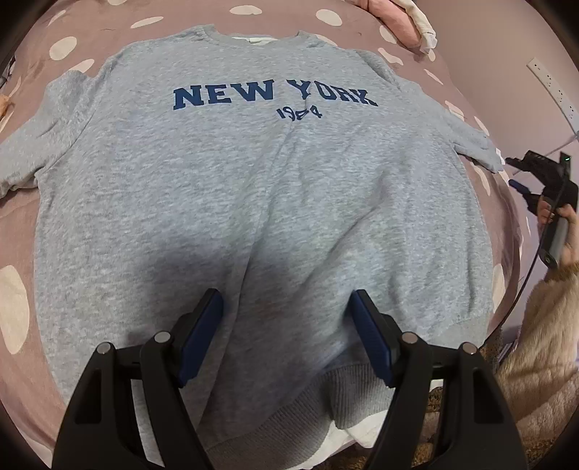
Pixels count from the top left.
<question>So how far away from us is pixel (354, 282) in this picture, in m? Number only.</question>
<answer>0.111</answer>
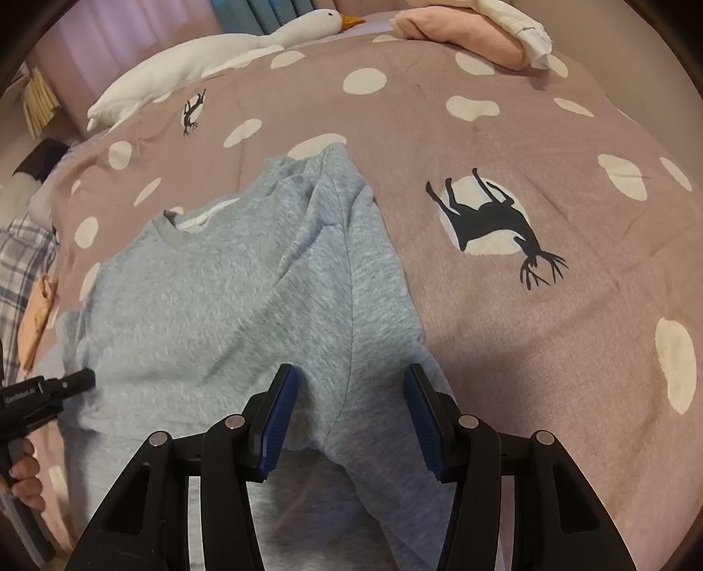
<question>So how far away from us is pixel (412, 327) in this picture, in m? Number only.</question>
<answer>0.121</answer>
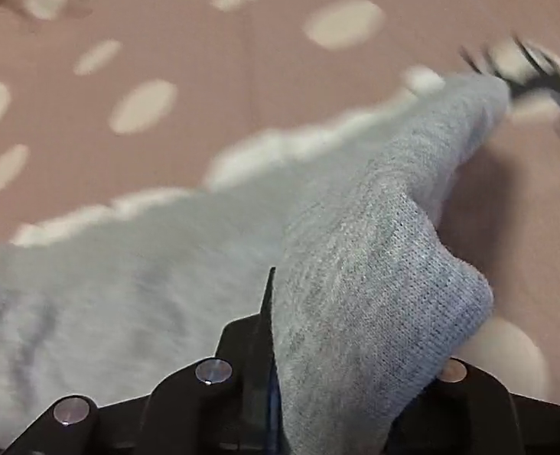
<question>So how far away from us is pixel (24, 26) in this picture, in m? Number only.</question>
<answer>0.592</answer>
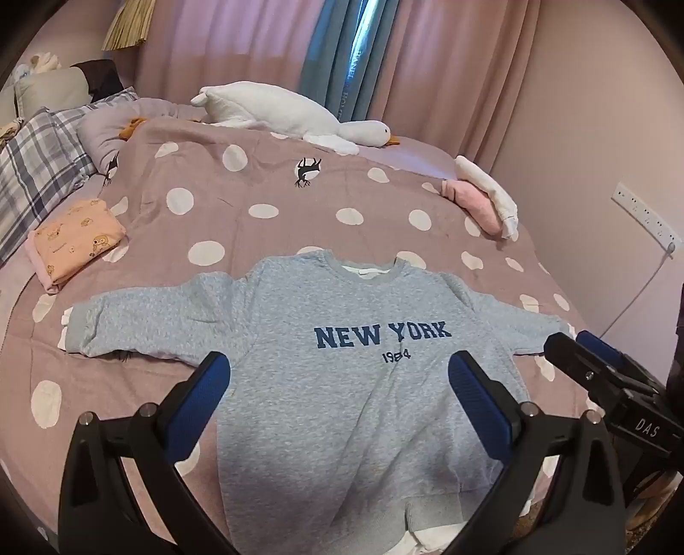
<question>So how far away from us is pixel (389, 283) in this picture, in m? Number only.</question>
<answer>0.451</answer>
